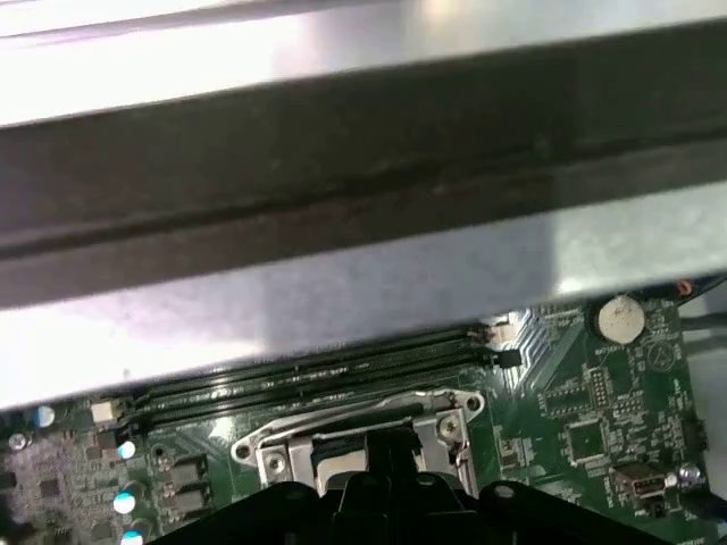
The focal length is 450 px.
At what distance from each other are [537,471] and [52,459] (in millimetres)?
194

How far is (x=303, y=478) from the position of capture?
0.172m

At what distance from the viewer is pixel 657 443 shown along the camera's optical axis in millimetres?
190

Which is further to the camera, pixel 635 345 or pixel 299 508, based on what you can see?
pixel 635 345

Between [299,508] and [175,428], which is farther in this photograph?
[175,428]

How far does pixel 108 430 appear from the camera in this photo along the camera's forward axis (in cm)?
15.8

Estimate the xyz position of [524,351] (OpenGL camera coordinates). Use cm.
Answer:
(6.8, -3.1, -18.6)

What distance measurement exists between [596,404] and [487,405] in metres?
0.047

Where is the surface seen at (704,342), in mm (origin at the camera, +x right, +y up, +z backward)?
(161, -30, -208)

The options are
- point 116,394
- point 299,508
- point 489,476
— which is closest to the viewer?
point 299,508

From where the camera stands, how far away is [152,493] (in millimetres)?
175

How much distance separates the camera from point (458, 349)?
0.182m

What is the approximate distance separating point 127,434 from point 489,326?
0.460 ft

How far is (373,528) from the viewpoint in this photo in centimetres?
8.8

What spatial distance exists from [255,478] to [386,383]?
2.54 inches

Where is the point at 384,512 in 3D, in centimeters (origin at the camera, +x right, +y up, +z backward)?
(0.5, -4.9, -9.4)

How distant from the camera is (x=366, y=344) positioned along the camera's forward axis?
0.180 m

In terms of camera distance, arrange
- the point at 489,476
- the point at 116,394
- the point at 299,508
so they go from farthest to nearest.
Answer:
1. the point at 489,476
2. the point at 116,394
3. the point at 299,508

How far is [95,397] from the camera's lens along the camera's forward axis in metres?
0.161

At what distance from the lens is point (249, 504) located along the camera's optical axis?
0.327ft

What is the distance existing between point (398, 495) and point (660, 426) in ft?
0.478

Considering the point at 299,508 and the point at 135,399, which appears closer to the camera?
the point at 299,508

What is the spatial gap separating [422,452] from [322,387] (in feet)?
0.152
